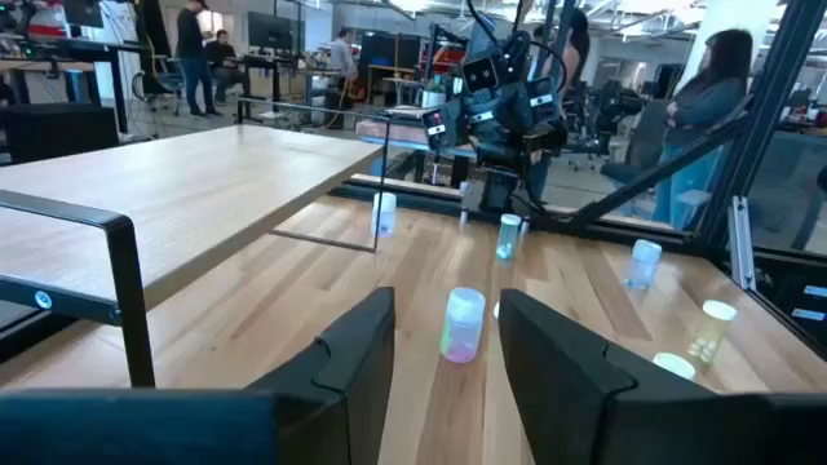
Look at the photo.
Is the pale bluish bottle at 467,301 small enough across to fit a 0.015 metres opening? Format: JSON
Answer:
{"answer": false}
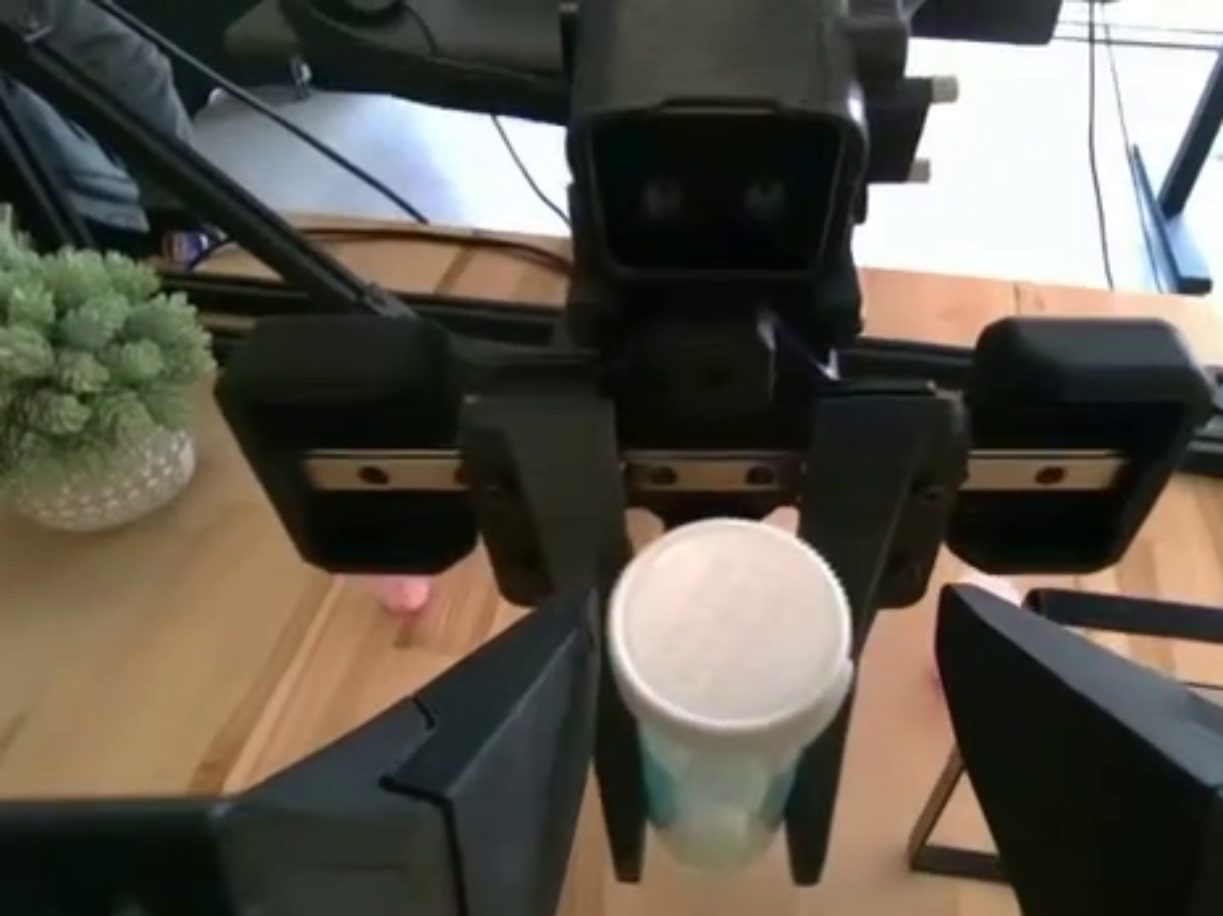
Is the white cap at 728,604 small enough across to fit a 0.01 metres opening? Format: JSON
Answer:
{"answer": false}
